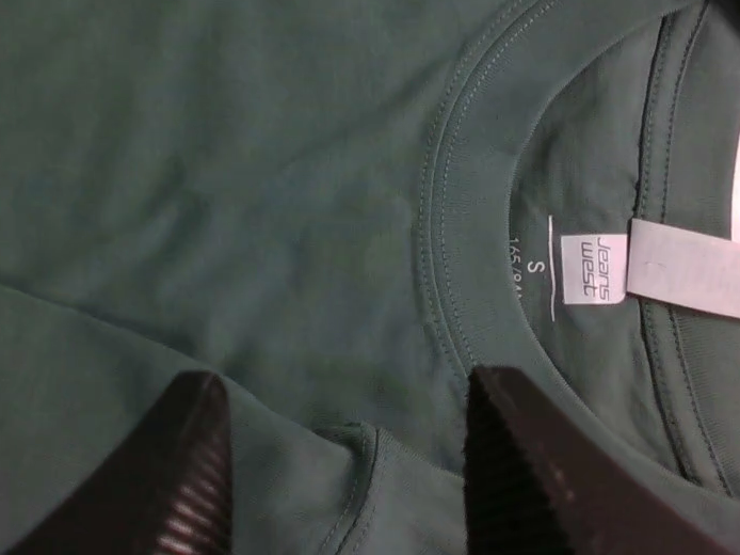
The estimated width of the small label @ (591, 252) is 1.8 cm.
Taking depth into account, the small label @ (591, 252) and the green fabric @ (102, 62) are 15.1 cm apart.
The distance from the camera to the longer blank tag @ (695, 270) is 27.9 cm.
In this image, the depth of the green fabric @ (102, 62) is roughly 27.8 cm.
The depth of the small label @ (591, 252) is 28.0 cm.
